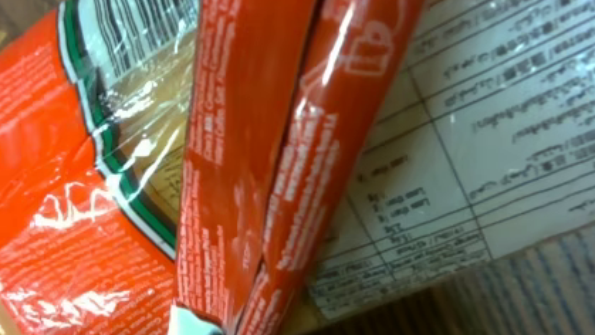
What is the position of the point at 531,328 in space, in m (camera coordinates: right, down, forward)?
(0.048, 0.034, 0.099)

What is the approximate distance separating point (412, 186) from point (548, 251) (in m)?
0.044

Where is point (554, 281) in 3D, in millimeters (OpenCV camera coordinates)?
(52, 23, 98)

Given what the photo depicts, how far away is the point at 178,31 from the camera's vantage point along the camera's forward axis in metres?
0.079

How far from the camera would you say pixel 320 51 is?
0.061 metres

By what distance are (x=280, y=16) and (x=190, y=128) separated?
0.075 feet

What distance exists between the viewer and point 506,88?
0.069 meters

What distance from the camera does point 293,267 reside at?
0.071 metres

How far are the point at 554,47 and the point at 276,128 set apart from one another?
1.54 inches

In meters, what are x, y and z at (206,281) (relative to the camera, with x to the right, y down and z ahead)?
(-0.016, 0.020, 0.078)

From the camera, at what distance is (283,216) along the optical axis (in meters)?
0.068

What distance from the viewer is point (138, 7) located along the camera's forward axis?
8.3cm

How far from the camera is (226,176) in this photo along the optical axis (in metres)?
0.071

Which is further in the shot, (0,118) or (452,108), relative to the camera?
(0,118)

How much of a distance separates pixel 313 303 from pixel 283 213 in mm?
26

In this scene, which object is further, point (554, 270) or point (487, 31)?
point (554, 270)

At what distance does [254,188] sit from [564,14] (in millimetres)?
48

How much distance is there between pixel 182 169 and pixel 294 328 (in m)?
0.038

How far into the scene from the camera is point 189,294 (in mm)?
80

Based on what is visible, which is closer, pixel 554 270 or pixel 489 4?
pixel 489 4

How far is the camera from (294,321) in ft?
0.285
